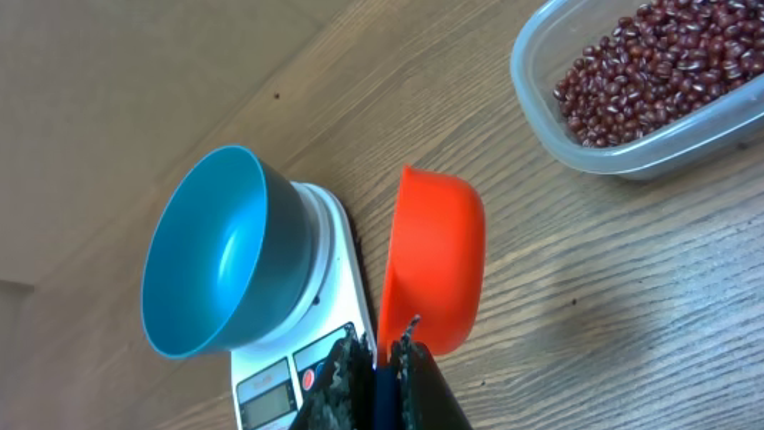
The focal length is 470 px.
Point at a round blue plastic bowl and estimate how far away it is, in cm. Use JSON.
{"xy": [230, 249], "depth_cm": 43.4}
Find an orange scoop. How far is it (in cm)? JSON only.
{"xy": [436, 256], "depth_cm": 12.2}
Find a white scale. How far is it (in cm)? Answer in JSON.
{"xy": [277, 363], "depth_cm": 37.9}
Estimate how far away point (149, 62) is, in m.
0.55
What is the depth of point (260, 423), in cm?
37.4
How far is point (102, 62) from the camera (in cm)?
54.2
